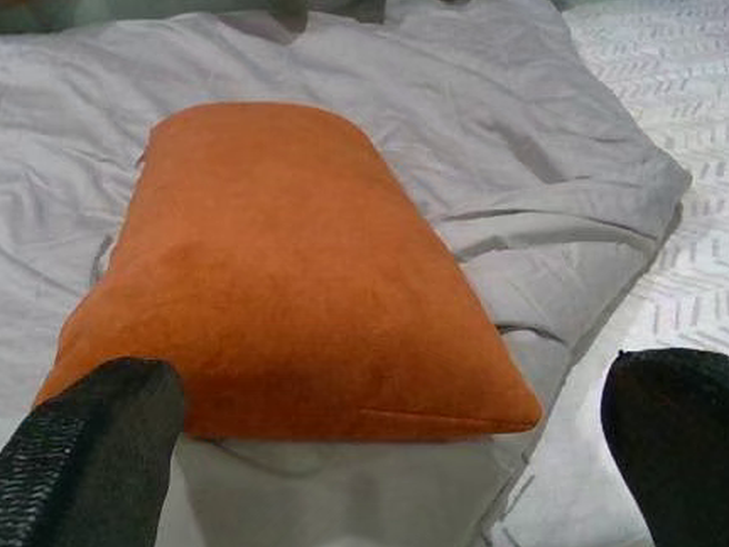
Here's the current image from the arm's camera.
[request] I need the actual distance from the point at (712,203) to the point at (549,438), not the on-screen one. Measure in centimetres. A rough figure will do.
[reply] 36cm
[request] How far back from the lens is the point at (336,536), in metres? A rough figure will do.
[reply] 0.36m
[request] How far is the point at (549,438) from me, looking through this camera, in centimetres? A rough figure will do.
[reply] 45cm
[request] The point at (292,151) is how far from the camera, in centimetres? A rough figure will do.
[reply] 50cm
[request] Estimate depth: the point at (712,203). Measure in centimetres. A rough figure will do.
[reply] 68cm
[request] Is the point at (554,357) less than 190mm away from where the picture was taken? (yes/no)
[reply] No
